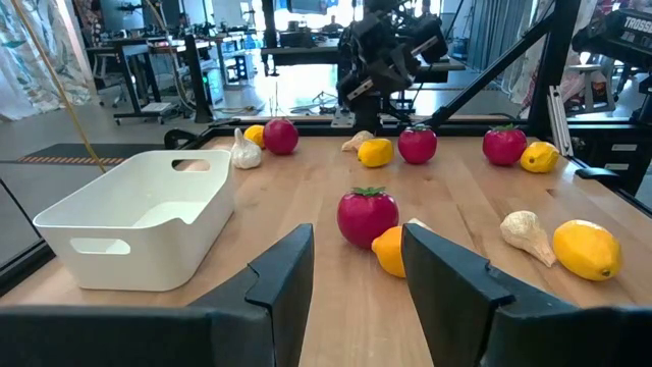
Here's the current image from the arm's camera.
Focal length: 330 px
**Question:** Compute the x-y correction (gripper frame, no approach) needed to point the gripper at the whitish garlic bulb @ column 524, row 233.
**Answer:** 20.0 cm right; 11.3 cm down

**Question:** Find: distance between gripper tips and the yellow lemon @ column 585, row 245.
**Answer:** 31.0 cm

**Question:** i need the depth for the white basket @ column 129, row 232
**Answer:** 29.0 cm

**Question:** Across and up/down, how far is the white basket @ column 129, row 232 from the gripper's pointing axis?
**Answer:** 18.7 cm left; 8.2 cm down

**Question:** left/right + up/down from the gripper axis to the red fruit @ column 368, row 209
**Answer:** 3.1 cm right; 8.8 cm down

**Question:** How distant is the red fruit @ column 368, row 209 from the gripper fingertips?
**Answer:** 24.6 cm

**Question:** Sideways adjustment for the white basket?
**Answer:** 18.7 cm left

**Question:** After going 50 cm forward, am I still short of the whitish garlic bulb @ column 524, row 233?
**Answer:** no

